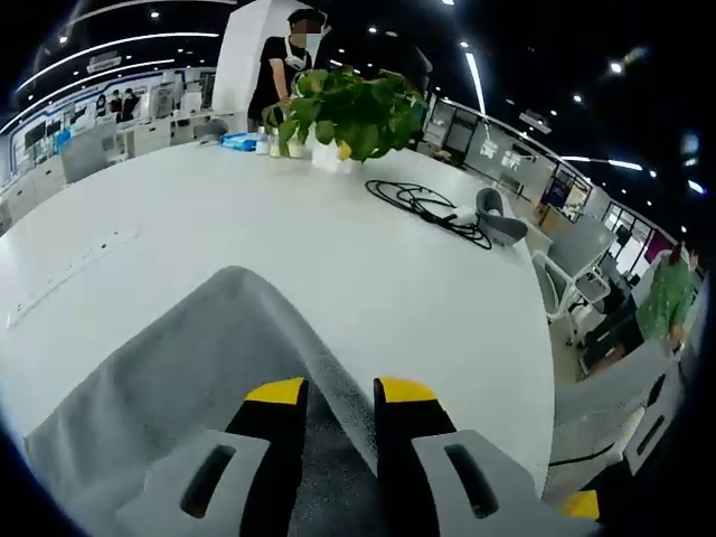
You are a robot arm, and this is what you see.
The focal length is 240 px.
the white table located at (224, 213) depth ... 12.6 in.
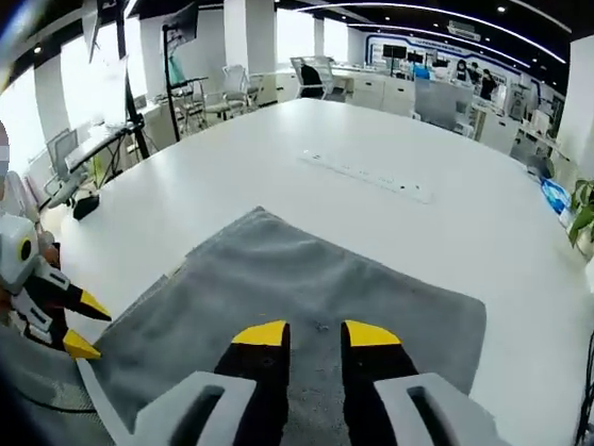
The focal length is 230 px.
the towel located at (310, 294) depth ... 9.4 in.
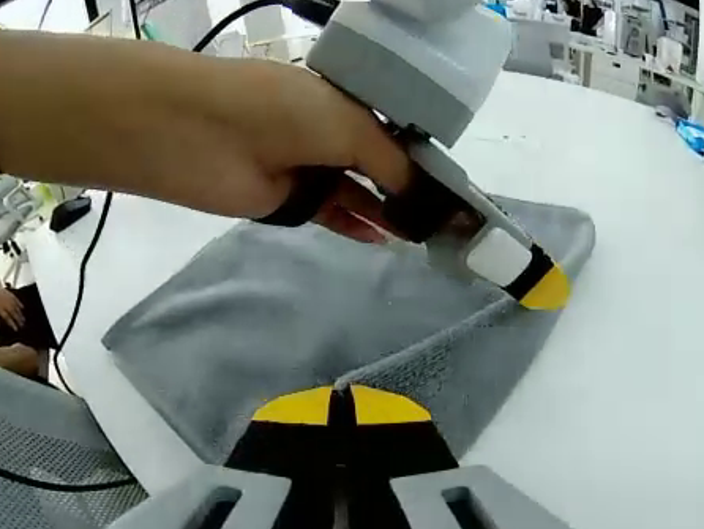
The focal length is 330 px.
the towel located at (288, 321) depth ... 9.8 in.
